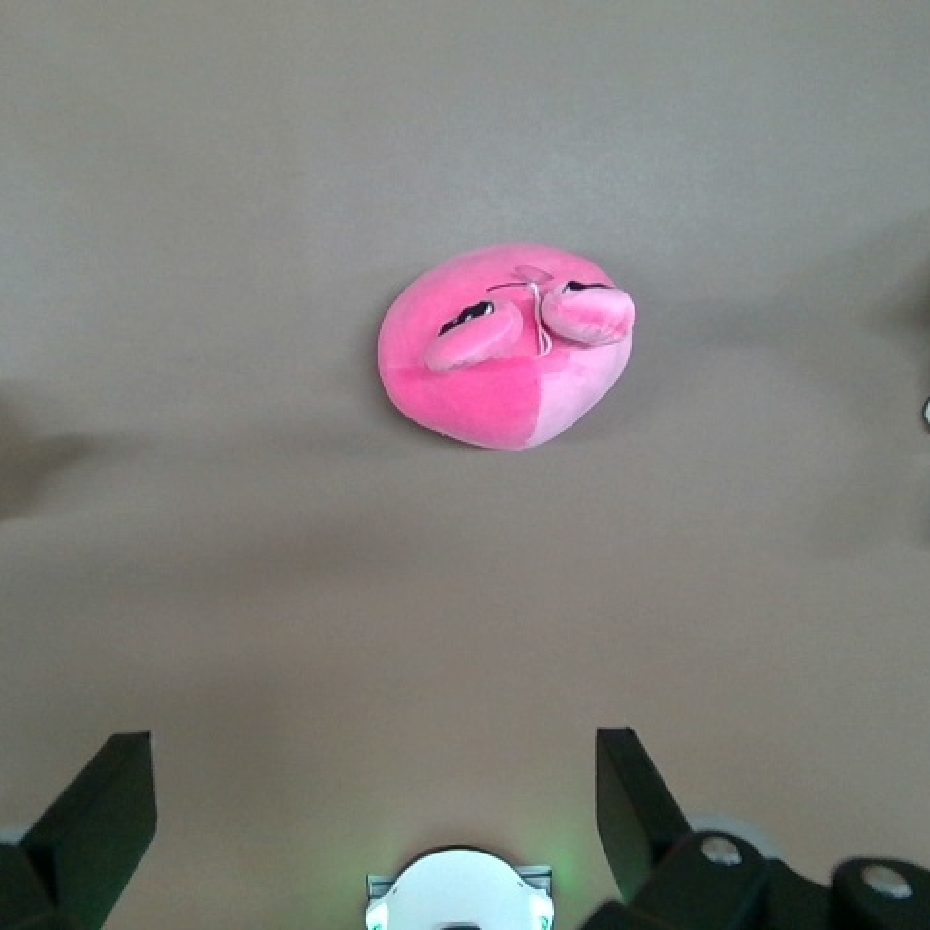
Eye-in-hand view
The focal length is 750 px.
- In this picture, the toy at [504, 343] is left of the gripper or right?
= right
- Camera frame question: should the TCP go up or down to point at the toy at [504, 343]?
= up
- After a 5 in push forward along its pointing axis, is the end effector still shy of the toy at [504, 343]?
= Yes.
